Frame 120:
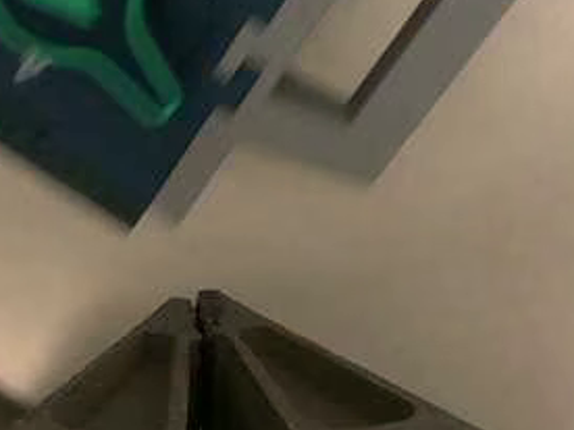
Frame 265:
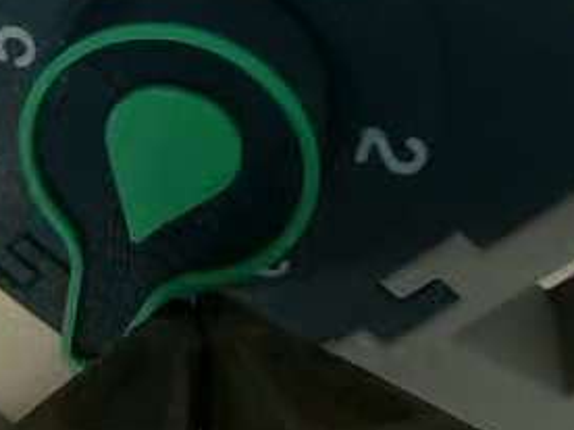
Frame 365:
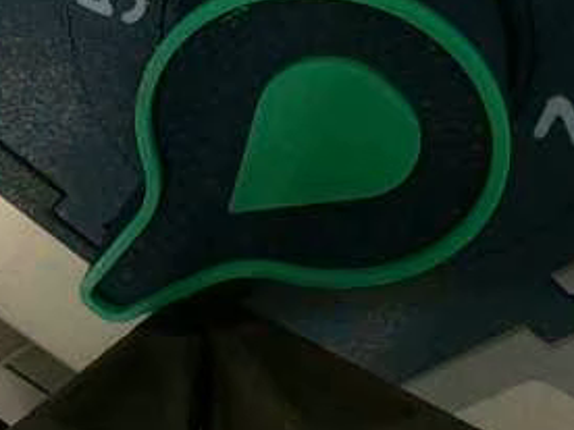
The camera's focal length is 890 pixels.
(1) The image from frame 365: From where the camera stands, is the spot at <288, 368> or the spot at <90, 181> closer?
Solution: That's the spot at <288, 368>.
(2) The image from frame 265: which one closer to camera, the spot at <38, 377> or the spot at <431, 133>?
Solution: The spot at <431, 133>.
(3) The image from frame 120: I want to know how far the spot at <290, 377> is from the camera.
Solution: That's 10.6 centimetres.
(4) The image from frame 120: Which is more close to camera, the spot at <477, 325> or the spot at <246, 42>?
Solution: Looks like the spot at <246, 42>.
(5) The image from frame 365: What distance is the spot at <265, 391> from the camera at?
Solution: I'd say 10.0 centimetres.
